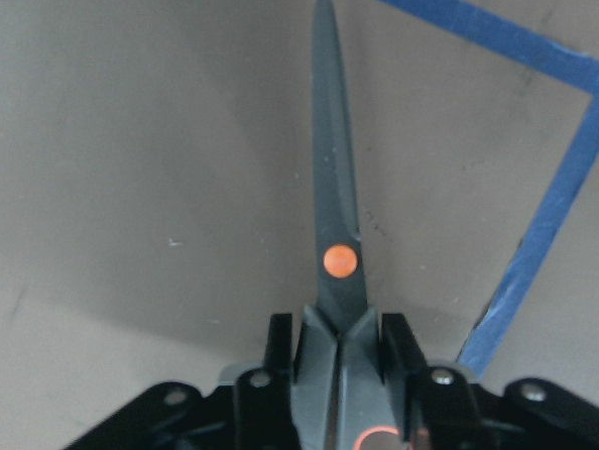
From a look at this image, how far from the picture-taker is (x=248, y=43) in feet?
0.507

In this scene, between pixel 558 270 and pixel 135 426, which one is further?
pixel 558 270

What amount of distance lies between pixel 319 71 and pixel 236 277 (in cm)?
7.5

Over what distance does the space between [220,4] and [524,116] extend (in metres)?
0.108

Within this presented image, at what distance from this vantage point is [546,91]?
155 mm

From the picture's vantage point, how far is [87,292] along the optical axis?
16.6 centimetres

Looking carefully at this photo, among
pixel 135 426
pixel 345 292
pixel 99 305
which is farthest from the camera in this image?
pixel 99 305

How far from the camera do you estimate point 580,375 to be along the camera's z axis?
16.7 centimetres

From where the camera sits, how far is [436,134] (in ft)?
0.516

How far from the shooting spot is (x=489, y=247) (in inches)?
6.37

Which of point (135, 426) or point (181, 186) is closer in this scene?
point (135, 426)

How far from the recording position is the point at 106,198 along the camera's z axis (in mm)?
162

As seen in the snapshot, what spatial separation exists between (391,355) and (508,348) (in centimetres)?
6.4

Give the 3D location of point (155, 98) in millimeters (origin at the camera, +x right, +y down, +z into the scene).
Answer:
(-48, -43, 157)

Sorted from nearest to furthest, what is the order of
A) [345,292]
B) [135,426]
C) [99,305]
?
[135,426] < [345,292] < [99,305]

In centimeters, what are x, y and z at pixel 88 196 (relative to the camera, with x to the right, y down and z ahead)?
(-7.3, -1.0, 16.2)

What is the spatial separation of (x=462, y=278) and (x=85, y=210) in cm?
13.4

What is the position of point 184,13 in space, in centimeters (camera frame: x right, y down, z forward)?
(-3.8, -7.0, 15.4)

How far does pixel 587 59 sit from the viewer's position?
0.153 metres

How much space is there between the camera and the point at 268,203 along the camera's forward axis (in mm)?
161

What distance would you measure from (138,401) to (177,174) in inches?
3.24

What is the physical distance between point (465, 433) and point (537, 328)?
0.096 metres

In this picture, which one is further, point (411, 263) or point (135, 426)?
point (411, 263)
